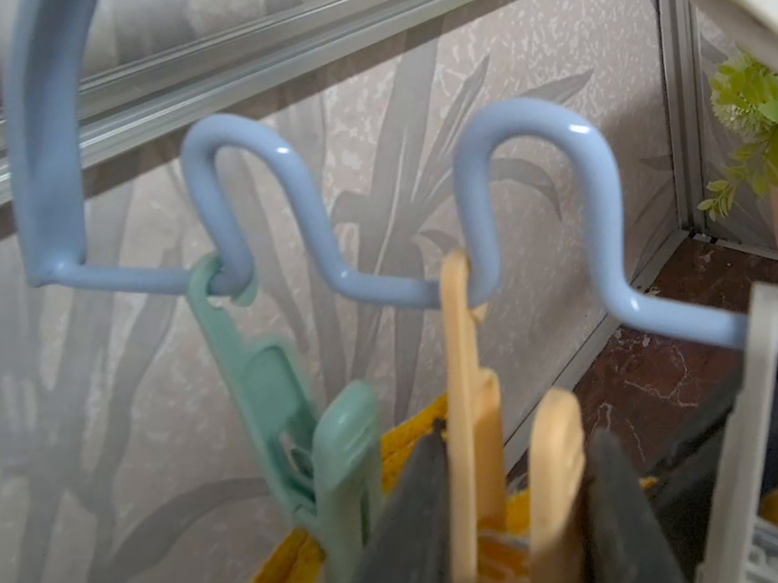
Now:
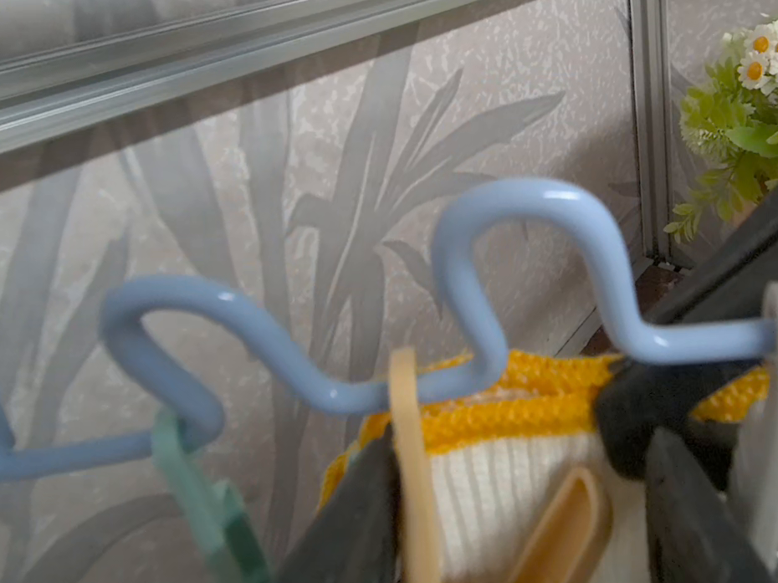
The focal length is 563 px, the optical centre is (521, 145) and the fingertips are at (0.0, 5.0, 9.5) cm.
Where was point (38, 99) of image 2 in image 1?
[90, 124]
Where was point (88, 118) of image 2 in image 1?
[137, 138]
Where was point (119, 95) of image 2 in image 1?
[164, 114]
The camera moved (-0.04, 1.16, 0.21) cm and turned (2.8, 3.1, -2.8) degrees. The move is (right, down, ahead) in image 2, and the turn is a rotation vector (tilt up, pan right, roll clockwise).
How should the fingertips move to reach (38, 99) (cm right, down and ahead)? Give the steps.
Same point in image 1: (90, 124)
Lens distortion: small
Corrected for the turn = (90, 124) rotated by (-2.8, -3.1, 2.8) degrees = (41, 128)
Parallax in y = 128 - 99 = 29 px
Pixels from centre = 128 - 145 = -17 px
Depth = (focal length * move down - pixels from centre * move ahead) / parallax = (563 * 1.16 - (-17) * 0.21) / 29 = (653.08 - (-3.57)) / 29 = 656.65 / 29 = 22.6 cm
Right of the camera ~ -19.5 cm
Down from the camera ~ -1.7 cm
Offset = (right, down, depth) - fingertips = (-19.5, -1.7, 22.6) - (0.0, 5.0, 9.5) = (-19.5, -6.7, 13.1) cm
Is that point where the fingertips would close? no
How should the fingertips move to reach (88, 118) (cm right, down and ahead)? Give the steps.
Same point in image 1: (137, 138)
Lens distortion: small
Corrected for the turn = (137, 138) rotated by (-2.8, -3.1, 2.8) degrees = (91, 146)
Parallax in y = 146 - 118 = 28 px
Pixels from centre = 146 - 145 = 1 px
Depth = (focal length * move down - pixels from centre * move ahead) / parallax = (563 * 1.16 - 1 * 0.21) / 28 = (653.08 - 0.21) / 28 = 652.87 / 28 = 23.3 cm
Right of the camera = (x - centre x) * depth / focal length = (88 - 521) * 23.3 / 563 = -17.9 cm
Down from the camera = (y - centre y) * depth / focal length = (118 - 145) * 23.3 / 563 = -1.1 cm
Offset = (right, down, depth) - fingertips = (-17.9, -1.1, 23.3) - (0.0, 5.0, 9.5) = (-17.9, -6.1, 13.8) cm
Is that point where the fingertips would close? no
